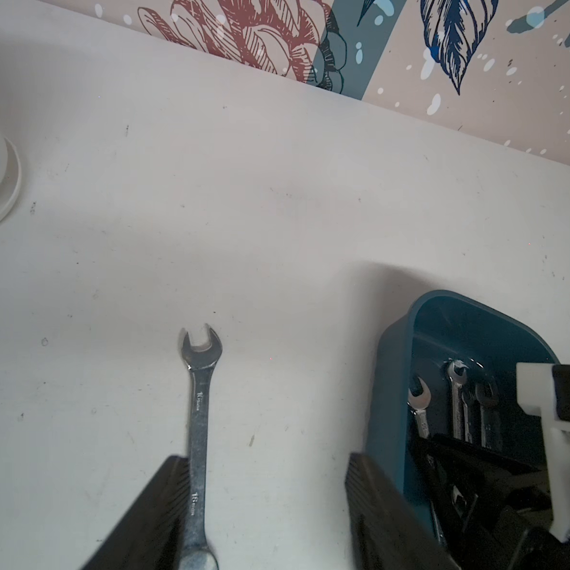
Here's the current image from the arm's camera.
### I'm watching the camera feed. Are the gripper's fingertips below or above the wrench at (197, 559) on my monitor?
Above.

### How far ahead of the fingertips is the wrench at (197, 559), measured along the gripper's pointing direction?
Approximately 5.1 centimeters.

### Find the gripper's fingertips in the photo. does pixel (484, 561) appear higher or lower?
Lower.

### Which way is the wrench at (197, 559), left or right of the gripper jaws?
Left.

